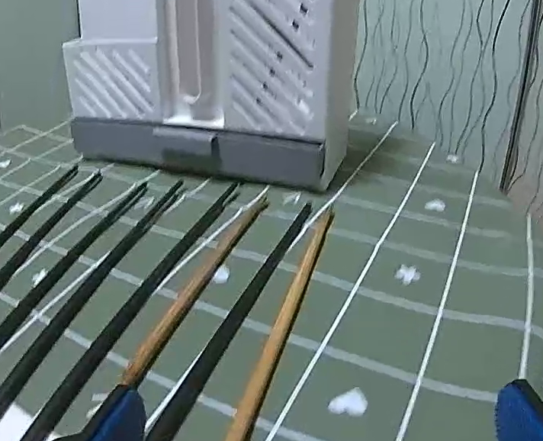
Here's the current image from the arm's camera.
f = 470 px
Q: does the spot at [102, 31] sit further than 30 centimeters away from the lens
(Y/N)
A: Y
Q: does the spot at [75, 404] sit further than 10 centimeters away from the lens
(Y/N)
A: Y
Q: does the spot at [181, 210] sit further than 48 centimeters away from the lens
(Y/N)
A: N
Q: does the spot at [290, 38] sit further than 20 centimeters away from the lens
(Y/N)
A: Y
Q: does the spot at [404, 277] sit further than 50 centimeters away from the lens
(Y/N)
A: N
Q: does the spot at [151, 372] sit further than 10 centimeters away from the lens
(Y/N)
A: Y
